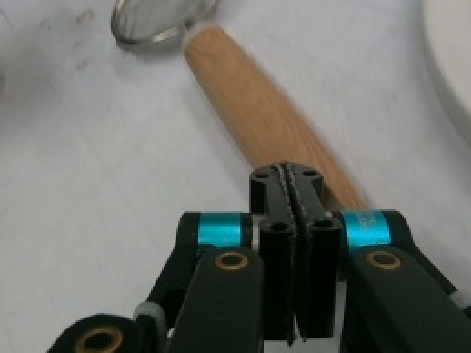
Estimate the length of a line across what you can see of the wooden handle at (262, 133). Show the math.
Physical size ≈ 2.3 cm
Endpoints: (242, 150), (293, 109)
Apparent size = √((293 - 242)² + (150 - 109)²) = 65 px
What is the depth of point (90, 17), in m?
0.273
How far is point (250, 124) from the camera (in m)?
0.136
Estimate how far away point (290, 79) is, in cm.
16.0
